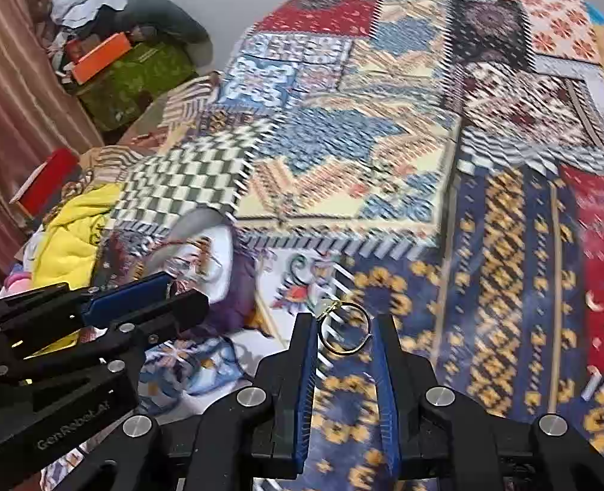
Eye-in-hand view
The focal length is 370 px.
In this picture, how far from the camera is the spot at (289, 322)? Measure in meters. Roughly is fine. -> ~0.24 meters
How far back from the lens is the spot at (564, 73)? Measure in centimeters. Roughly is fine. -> ~43 centimeters
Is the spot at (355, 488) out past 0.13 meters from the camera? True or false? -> true
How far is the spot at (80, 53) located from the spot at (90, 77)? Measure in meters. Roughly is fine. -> ~0.16 meters
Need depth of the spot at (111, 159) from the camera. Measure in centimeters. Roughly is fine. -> ~94 centimeters
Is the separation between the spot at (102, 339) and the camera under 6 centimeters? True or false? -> false
